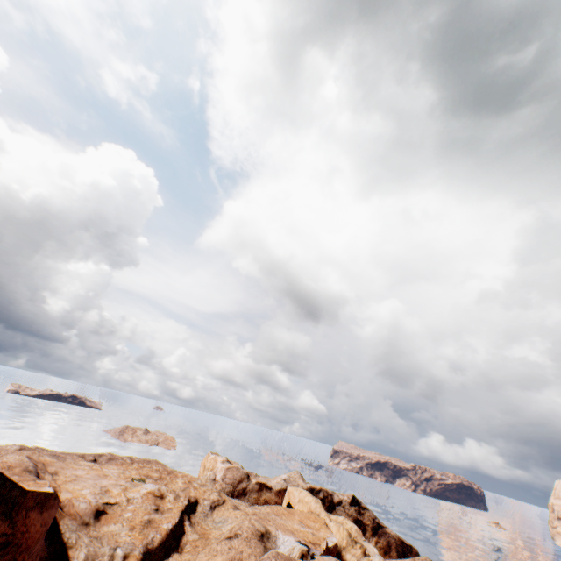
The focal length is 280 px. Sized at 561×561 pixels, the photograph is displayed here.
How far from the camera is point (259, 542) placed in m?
27.7

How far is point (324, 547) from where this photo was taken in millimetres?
35094

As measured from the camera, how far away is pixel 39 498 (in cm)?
1460

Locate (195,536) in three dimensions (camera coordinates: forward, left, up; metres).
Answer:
(30.05, 9.15, -27.37)

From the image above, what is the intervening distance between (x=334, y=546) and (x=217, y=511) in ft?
56.9

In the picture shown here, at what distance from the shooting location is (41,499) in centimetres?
1470

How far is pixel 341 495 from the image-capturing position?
67.3m

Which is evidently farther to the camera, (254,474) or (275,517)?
(254,474)

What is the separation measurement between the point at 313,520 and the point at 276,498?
15.4 metres

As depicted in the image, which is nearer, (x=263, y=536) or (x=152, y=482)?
(x=263, y=536)

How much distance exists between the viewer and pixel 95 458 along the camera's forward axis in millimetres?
49344

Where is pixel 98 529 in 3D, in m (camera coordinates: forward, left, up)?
(26.06, 16.90, -23.17)

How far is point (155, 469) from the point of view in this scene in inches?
2222

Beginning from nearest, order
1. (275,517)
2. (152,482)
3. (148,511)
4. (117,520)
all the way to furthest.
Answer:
(117,520), (148,511), (275,517), (152,482)

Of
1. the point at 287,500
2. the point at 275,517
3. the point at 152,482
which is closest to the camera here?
the point at 275,517

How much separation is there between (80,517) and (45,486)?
12.2m

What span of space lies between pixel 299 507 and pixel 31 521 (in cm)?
5364

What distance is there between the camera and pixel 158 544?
25.5 metres

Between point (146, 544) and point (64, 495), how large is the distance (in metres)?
10.3

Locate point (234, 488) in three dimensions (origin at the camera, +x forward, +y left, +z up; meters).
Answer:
(56.47, 9.26, -41.91)

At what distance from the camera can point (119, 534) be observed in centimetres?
2547

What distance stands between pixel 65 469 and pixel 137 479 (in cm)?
1695

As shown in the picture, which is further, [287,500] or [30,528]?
[287,500]
